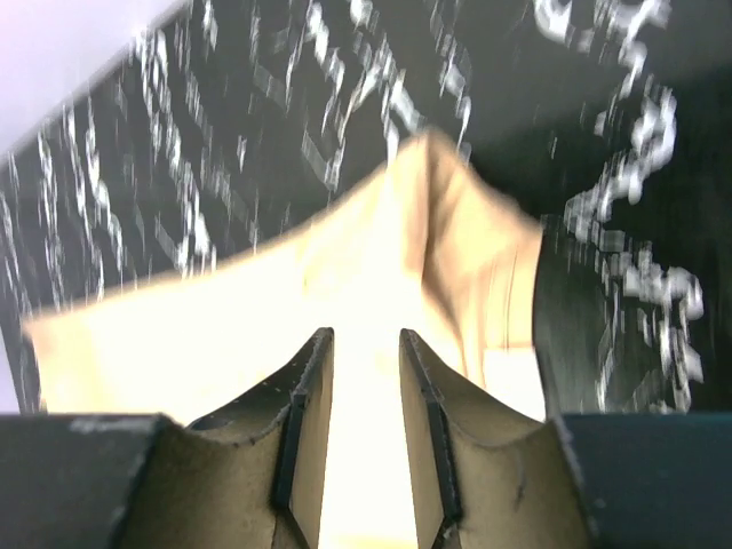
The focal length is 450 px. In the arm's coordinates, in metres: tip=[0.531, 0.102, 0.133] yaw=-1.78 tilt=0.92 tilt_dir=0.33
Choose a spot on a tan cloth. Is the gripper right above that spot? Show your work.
Tan cloth: at (423, 251)
Where the gripper would land: (485, 293)
Gap right in the image ≈ -0.028 m
Gap up in the image ≈ 0.024 m
Image right, in the arm's axes = (cos(yaw), sin(yaw)) = (cos(-1.78), sin(-1.78)) = (-0.208, -0.978)
Image up, in the arm's axes = (-sin(yaw), cos(yaw)) = (0.978, -0.208)
Move = gap right × image right + gap up × image up = -0.028 × (-0.208, -0.978) + 0.024 × (0.978, -0.208) = (0.029, 0.022) m
Goal = tip + move = (0.531, 0.102) + (0.029, 0.022) = (0.560, 0.124) m
Distance to move = √(0.029² + 0.022²) = 0.036 m
Lined up (within 0.02 m)? 0.036 ≥ 0.02, so no
